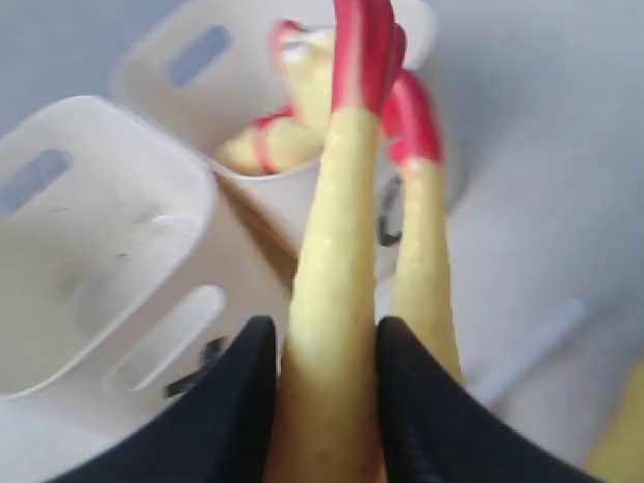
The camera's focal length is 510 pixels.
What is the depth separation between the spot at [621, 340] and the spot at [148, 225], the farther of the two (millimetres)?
180 millimetres
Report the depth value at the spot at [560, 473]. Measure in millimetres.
64 millimetres
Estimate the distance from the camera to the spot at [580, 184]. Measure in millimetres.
390 millimetres
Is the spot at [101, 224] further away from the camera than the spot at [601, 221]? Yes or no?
yes
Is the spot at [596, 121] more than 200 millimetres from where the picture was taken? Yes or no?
yes
